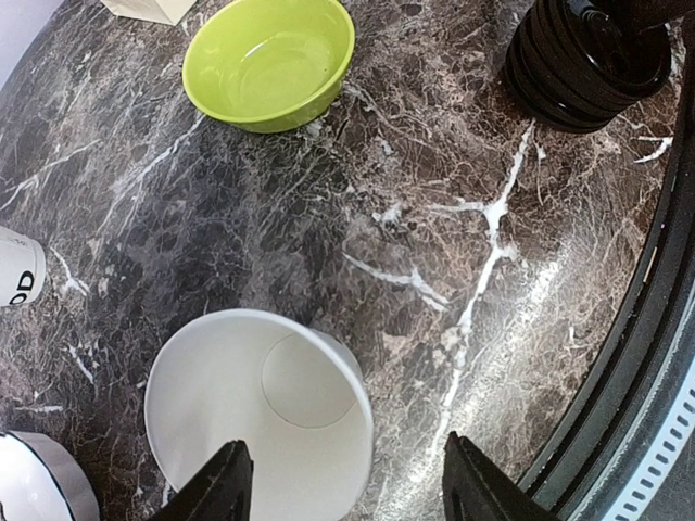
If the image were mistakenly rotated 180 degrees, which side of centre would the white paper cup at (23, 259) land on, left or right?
right

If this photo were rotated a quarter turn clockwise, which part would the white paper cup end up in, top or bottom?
top

